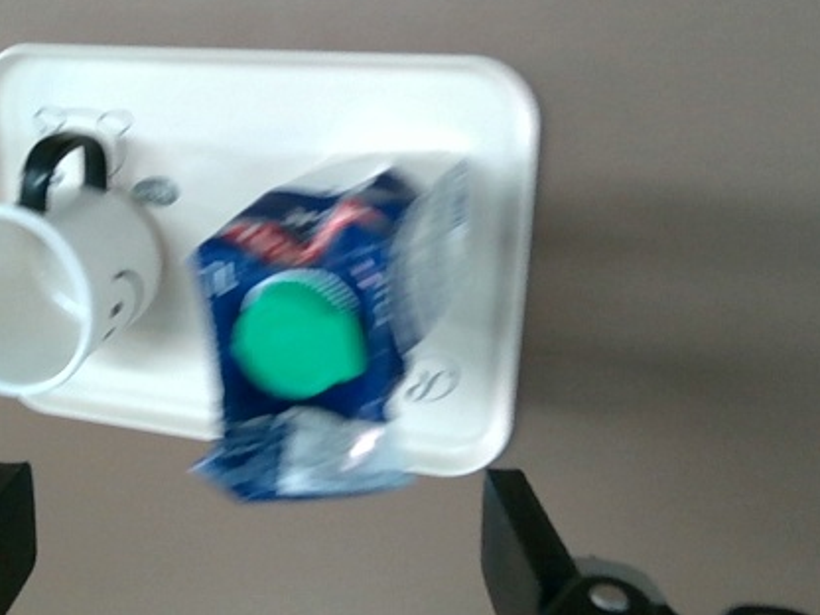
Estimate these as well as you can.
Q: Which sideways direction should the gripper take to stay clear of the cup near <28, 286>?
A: right
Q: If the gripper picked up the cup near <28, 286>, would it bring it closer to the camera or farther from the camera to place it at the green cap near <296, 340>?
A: closer
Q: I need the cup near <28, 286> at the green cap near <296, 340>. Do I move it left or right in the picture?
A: right
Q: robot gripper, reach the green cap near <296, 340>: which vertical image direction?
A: up
